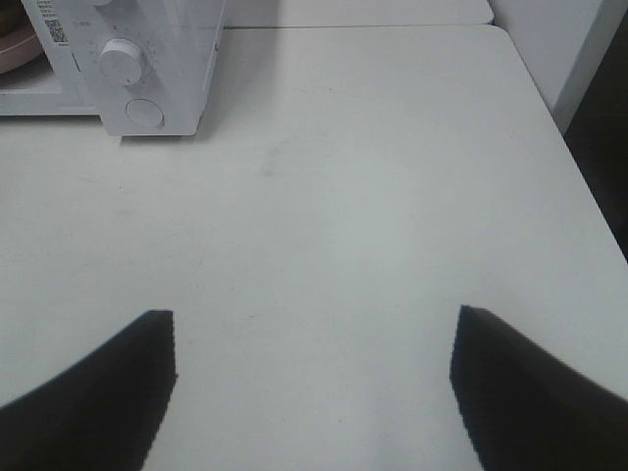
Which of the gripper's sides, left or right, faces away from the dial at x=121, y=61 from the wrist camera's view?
right
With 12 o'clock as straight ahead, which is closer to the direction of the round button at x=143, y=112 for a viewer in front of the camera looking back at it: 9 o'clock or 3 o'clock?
3 o'clock
